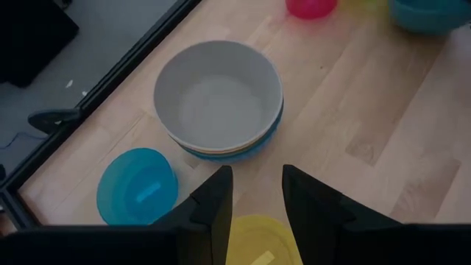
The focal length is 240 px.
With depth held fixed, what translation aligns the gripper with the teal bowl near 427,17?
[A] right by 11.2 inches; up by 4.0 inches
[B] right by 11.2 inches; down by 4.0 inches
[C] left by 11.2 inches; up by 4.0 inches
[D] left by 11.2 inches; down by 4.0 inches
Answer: A
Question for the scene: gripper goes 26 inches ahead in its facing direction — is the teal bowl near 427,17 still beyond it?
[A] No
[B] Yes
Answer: A
